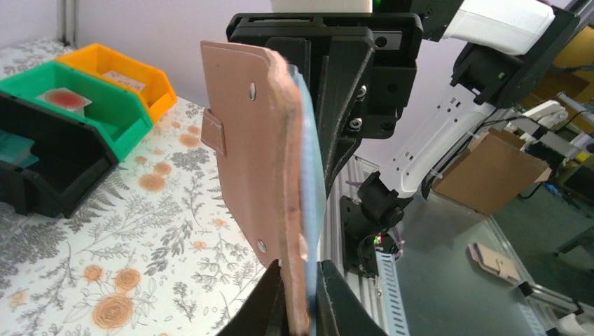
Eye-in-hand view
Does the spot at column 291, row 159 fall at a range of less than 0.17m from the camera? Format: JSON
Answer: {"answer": true}
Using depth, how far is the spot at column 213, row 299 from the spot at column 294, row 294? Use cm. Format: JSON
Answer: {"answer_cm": 38.4}
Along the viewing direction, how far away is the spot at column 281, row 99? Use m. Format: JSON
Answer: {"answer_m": 0.070}
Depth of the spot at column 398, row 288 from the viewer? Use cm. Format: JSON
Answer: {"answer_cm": 56.4}
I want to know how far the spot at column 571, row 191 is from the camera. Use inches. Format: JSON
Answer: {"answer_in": 180.7}
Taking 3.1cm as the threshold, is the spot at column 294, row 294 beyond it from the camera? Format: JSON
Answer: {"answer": true}
